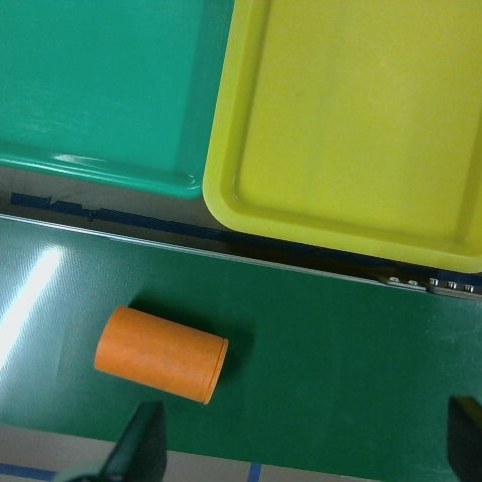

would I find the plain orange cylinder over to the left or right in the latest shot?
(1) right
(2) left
(2)
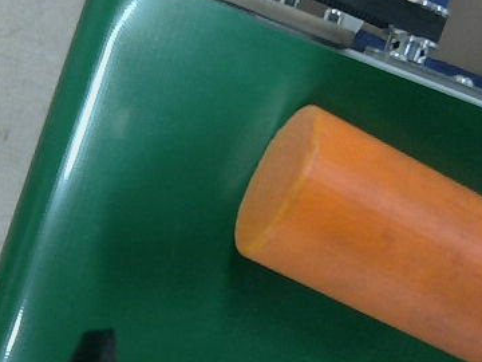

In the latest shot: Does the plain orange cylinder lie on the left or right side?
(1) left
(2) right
(2)
